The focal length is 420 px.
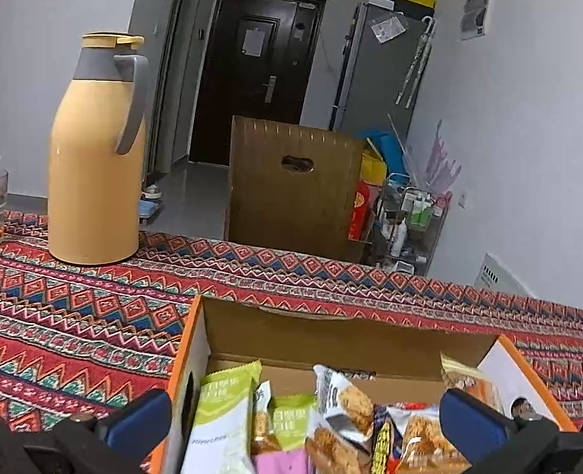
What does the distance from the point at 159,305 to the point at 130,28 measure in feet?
8.335

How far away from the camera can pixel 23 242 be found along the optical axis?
55.8 centimetres

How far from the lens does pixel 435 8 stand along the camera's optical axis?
2718 millimetres

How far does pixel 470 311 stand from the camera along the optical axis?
62.4 centimetres

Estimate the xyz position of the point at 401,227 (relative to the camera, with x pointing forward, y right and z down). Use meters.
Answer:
(2.098, 0.560, -0.052)

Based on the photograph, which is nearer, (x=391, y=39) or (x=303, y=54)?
(x=391, y=39)

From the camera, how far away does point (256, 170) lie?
115.1 cm

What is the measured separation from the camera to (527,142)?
4.593 feet

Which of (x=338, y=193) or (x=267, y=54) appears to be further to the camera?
(x=267, y=54)

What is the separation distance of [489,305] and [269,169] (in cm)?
71.0

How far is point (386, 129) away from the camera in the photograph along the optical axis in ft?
9.811

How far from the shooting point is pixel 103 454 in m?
0.073

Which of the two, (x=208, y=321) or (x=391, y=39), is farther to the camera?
(x=391, y=39)

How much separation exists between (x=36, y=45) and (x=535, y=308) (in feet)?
10.080

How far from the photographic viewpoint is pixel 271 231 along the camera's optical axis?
1201mm

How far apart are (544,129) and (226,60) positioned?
393.1cm

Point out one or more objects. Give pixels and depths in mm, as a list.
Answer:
- grey fridge (378, 75): 2860 mm
- patterned red tablecloth (32, 318): 392 mm
- dark door (257, 81): 4579 mm

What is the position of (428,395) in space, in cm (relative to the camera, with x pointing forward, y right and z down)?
(39.9, 14.4, 16.3)
